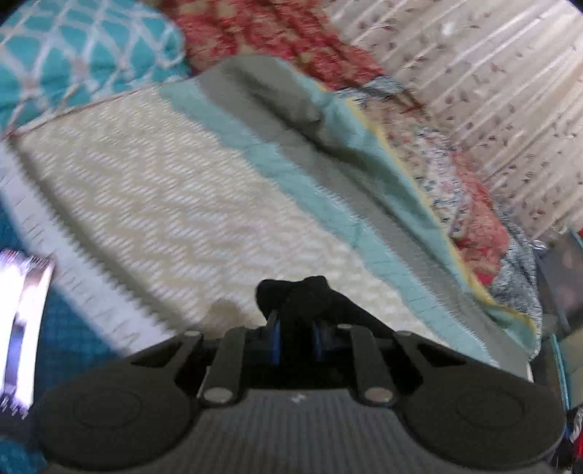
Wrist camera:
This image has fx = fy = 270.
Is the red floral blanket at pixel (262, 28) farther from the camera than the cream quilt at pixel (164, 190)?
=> yes
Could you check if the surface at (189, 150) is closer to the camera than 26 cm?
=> no
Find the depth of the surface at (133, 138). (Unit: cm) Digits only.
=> 29.1
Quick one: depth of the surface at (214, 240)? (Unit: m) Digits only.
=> 0.279
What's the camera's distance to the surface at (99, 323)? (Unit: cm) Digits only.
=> 16.4
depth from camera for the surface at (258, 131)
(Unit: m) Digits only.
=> 0.478
